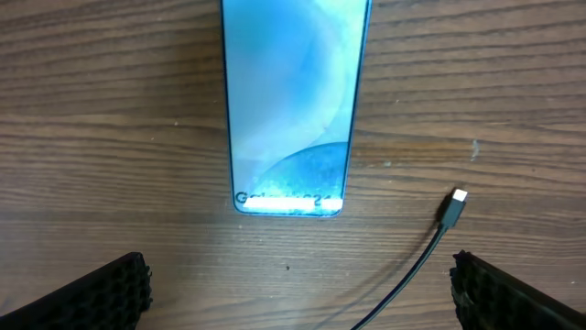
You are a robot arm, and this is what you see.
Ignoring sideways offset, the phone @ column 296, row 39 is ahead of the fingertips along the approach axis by 96 mm.
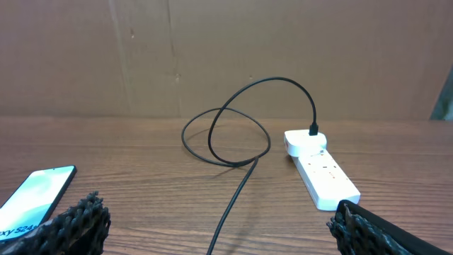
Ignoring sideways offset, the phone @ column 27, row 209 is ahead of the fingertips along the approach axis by 180 mm.
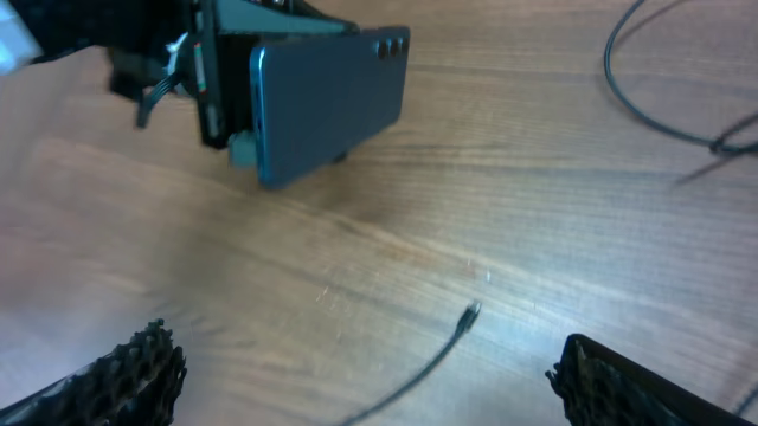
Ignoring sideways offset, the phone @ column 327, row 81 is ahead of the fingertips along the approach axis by 155 mm.
